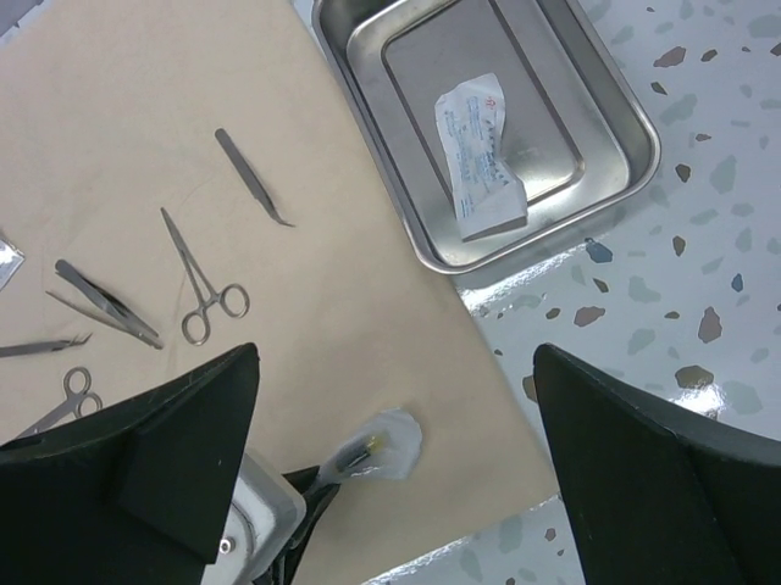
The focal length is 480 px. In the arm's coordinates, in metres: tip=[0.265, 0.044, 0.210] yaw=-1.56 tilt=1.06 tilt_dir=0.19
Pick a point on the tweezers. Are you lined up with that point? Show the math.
Tweezers: pixel (245, 171)
Spot straight below the gripper: (483, 366)
Gap right in the image: about -0.188 m
Gap up in the image: about 0.161 m
Image right, in the arm's axes = (cos(yaw), sin(yaw)) = (cos(-1.56), sin(-1.56)) = (0.011, -1.000)
Image up, in the arm's axes = (-sin(yaw), cos(yaw)) = (1.000, 0.011)
Move = gap right * image right + gap up * image up = -0.188 * (0.011, -1.000) + 0.161 * (1.000, 0.011) = (0.159, 0.190) m
Target = tip + move = (0.265, 0.044) + (0.159, 0.190) = (0.424, 0.234) m
Length of the move = sqrt(0.159^2 + 0.190^2) = 0.248 m
Lined up (within 0.02 m)? 0.248 >= 0.02, so no
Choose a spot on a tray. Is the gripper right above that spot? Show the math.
Tray: pixel (579, 139)
Spot straight below the gripper: (483, 366)
Gap right in the image: about 0.071 m
Gap up in the image: about 0.154 m
Image right, in the arm's axes = (cos(yaw), sin(yaw)) = (cos(-1.56), sin(-1.56)) = (0.011, -1.000)
Image up, in the arm's axes = (-sin(yaw), cos(yaw)) = (1.000, 0.011)
Move = gap right * image right + gap up * image up = 0.071 * (0.011, -1.000) + 0.154 * (1.000, 0.011) = (0.155, -0.069) m
Target = tip + move = (0.265, 0.044) + (0.155, -0.069) = (0.420, -0.025) m
Length of the move = sqrt(0.155^2 + (-0.069)^2) = 0.170 m
Lined up (within 0.02 m)? 0.170 >= 0.02, so no
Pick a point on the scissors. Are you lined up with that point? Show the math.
Scissors: pixel (215, 297)
Spot straight below the gripper: (483, 366)
Gap right in the image: about -0.214 m
Gap up in the image: about 0.056 m
Image right, in the arm's axes = (cos(yaw), sin(yaw)) = (cos(-1.56), sin(-1.56)) = (0.011, -1.000)
Image up, in the arm's axes = (-sin(yaw), cos(yaw)) = (1.000, 0.011)
Move = gap right * image right + gap up * image up = -0.214 * (0.011, -1.000) + 0.056 * (1.000, 0.011) = (0.054, 0.215) m
Target = tip + move = (0.265, 0.044) + (0.054, 0.215) = (0.319, 0.259) m
Length of the move = sqrt(0.054^2 + 0.215^2) = 0.222 m
Lined up (within 0.02 m)? 0.222 >= 0.02, so no
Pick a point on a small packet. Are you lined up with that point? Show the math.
Small packet: pixel (489, 195)
Spot straight below the gripper: (483, 366)
Gap right in the image: about 0.009 m
Gap up in the image: about 0.119 m
Image right, in the arm's axes = (cos(yaw), sin(yaw)) = (cos(-1.56), sin(-1.56)) = (0.011, -1.000)
Image up, in the arm's axes = (-sin(yaw), cos(yaw)) = (1.000, 0.011)
Move = gap right * image right + gap up * image up = 0.009 * (0.011, -1.000) + 0.119 * (1.000, 0.011) = (0.119, -0.008) m
Target = tip + move = (0.265, 0.044) + (0.119, -0.008) = (0.384, 0.036) m
Length of the move = sqrt(0.119^2 + (-0.008)^2) = 0.119 m
Lined up (within 0.02 m)? 0.119 >= 0.02, so no
